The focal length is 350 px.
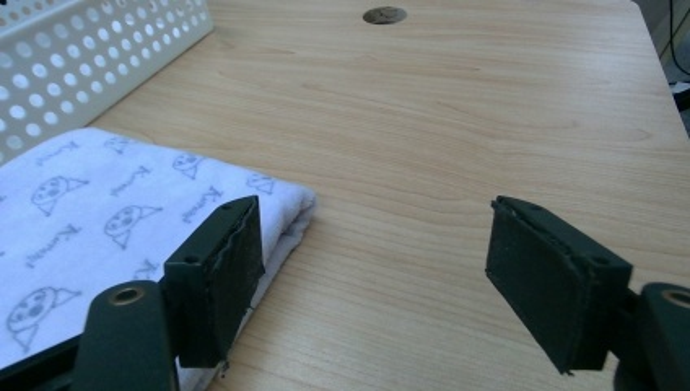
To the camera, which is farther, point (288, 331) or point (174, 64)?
point (174, 64)

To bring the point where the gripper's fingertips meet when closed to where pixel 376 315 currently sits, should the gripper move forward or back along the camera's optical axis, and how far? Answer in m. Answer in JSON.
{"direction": "forward", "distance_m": 0.052}

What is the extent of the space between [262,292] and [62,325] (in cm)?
8.3

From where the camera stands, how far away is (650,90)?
0.851 feet

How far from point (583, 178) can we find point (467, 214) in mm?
76

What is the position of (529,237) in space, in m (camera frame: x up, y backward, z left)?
(-0.009, -0.082, -0.044)

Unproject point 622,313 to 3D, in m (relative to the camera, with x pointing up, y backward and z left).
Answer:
(-0.022, -0.066, -0.053)

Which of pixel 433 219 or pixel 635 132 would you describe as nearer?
pixel 433 219

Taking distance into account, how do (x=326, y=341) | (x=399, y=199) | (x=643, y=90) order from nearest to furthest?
1. (x=326, y=341)
2. (x=399, y=199)
3. (x=643, y=90)

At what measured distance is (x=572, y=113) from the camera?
0.250m

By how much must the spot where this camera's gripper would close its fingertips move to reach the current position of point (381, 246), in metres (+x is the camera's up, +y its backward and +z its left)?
(-0.019, -0.077, -0.011)

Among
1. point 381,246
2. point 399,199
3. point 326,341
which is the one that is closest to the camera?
point 326,341

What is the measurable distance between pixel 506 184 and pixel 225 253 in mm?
184

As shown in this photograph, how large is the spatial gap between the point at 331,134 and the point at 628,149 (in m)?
0.193

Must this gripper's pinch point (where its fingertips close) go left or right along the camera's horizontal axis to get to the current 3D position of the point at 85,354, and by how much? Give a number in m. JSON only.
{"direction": "left", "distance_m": 0.047}

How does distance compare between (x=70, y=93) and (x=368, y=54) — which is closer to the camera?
(x=70, y=93)

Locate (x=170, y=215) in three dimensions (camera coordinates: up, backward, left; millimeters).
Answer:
(-10, -184, 91)

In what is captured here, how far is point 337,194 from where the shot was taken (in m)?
0.217

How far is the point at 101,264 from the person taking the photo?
0.167 metres

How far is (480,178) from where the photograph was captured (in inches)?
8.49

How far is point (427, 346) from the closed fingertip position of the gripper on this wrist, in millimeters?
75

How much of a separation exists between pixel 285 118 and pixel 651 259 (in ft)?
0.786

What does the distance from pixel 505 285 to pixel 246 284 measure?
0.221 ft

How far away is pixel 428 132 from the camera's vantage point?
9.80 inches

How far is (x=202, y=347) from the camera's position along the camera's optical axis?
7.0cm

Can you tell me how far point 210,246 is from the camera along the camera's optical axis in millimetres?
73

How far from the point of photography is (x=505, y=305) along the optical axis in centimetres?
16.2
